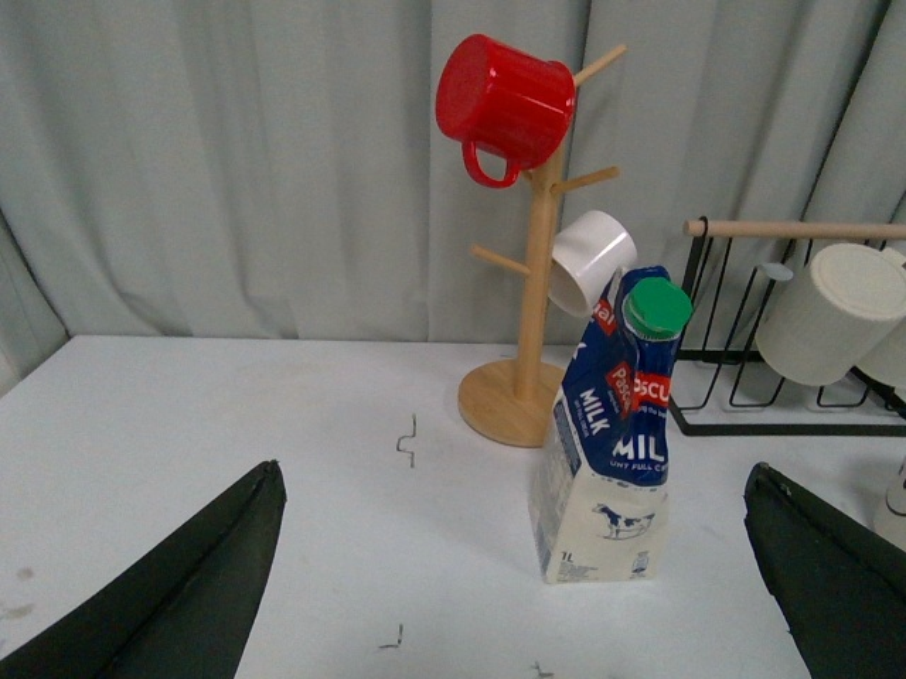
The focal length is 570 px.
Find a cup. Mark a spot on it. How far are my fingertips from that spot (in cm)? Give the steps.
Where the fingertips would meet: at (502, 467), depth ≈ 10.2 cm
Cup: at (504, 102), depth ≈ 34.9 cm
Ahead = object depth - fingertip depth = 34.9 - 10.2 = 24.7 cm
Right of the fingertips ≈ 2.3 cm
Down from the fingertips ≈ -17.4 cm
Distance = √(ahead² + right² + down²) = √(24.7² + 2.3² + (-17.4)²) = 30.3 cm
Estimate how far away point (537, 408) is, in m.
0.516
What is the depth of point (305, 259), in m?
0.556
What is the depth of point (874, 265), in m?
0.426
